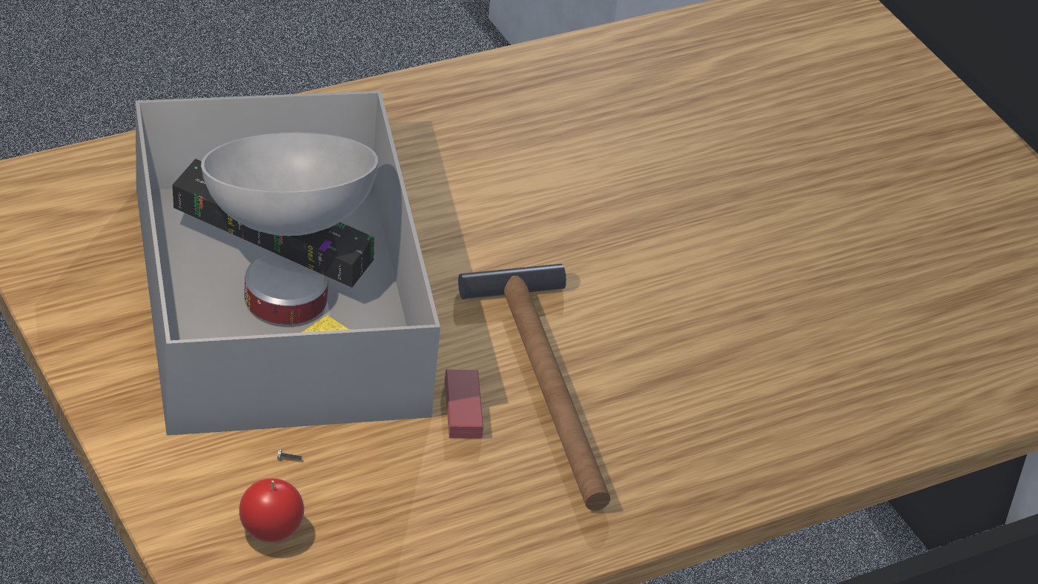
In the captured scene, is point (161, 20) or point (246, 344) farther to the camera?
point (161, 20)

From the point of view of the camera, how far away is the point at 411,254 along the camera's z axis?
97.36 inches

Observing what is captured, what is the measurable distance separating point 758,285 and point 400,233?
39.5 centimetres

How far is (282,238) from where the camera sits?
2.512 m

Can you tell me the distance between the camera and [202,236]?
102.50 inches

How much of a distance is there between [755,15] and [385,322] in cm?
75.3

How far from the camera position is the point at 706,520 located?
2359 mm

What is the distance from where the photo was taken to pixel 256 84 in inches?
158.81

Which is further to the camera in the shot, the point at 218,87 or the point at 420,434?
the point at 218,87

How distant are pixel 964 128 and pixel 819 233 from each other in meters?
0.288

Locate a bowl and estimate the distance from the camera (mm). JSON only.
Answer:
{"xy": [290, 173], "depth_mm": 2549}

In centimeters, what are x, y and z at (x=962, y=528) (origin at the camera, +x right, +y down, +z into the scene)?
(60.7, 32.4, 337.1)

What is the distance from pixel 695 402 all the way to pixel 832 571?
0.913 metres

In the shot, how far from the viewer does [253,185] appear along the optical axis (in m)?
2.532

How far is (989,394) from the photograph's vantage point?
8.312 feet

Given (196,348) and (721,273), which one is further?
(721,273)

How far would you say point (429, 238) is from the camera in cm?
264.1

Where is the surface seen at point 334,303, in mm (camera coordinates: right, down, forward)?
(-191, 12, 2542)

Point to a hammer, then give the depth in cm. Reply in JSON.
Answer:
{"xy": [543, 363], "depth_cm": 247.0}
